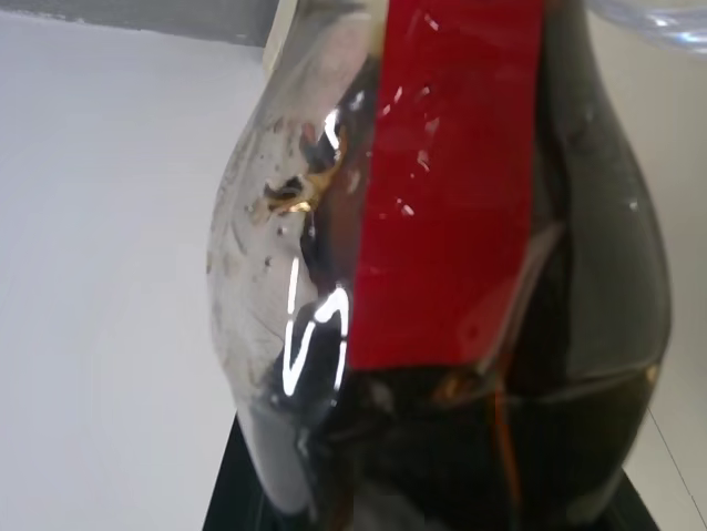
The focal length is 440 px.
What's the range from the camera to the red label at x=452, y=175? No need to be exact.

Approx. 0.09 m.

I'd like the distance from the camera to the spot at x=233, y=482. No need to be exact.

Approx. 0.06 m.

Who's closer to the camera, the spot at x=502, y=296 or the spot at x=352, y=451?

The spot at x=352, y=451.

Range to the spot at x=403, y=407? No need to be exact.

Approx. 0.06 m.

